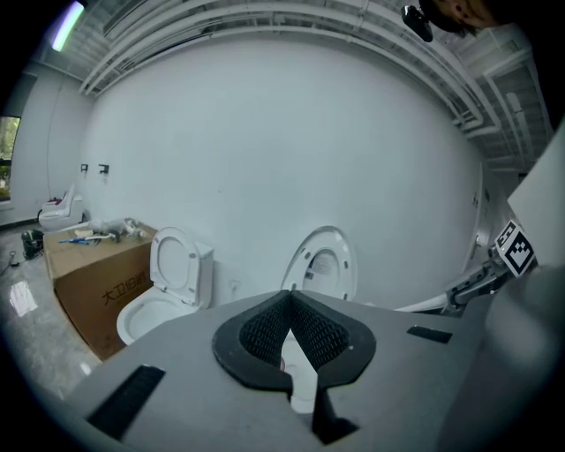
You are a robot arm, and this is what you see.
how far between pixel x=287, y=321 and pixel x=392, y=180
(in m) 1.055
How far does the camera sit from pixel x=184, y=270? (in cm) 60.6
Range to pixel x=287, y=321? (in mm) 96
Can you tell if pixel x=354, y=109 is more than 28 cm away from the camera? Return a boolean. true
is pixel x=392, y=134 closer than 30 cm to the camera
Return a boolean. false
